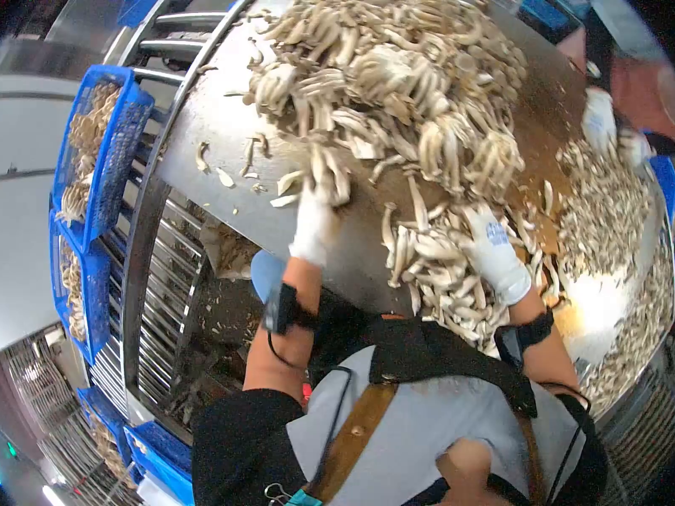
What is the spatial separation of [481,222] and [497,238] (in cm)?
3.3

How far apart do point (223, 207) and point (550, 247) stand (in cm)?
76.5

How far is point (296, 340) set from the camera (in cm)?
35.3

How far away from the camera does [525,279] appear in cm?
28.9

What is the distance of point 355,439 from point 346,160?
47.1cm

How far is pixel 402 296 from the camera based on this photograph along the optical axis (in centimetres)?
52.2

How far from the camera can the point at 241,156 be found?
0.527 meters

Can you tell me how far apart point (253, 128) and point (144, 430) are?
1.289 m

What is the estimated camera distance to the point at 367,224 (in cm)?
51.5

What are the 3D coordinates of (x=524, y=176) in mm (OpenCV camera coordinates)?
(397, -165, 426)

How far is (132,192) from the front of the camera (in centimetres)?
61.0

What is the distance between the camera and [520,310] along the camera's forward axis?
0.298 meters

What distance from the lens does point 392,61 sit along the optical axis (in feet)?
1.010

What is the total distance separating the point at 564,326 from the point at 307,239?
0.664 metres

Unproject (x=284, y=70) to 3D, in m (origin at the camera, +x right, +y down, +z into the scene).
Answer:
(-0.095, -0.343, 0.391)

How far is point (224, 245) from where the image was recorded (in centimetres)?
101.2

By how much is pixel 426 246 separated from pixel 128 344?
1173mm

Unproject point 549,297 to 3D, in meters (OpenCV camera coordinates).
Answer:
(0.496, 0.098, 0.447)
